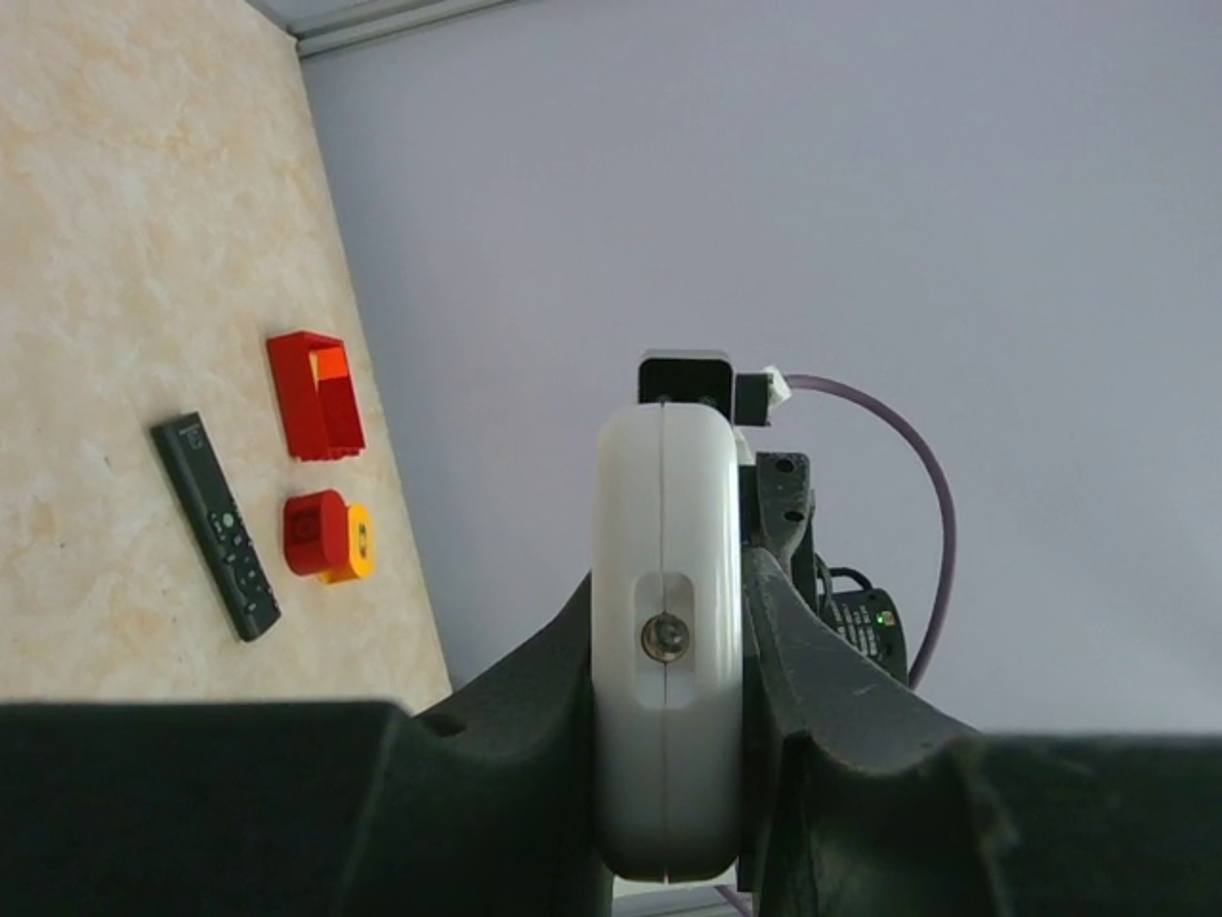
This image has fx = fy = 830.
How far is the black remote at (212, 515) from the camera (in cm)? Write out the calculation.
Real size: about 15.1 cm
Edges: (172, 418), (262, 633)
Size in the image = sqrt((262 - 172)^2 + (633 - 418)^2) = 233 px
Depth = focal length * real size / size in the image = 830 * 15.1 / 233 = 53.8 cm
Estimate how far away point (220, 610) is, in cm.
53.2
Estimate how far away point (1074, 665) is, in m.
0.88
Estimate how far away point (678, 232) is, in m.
0.86
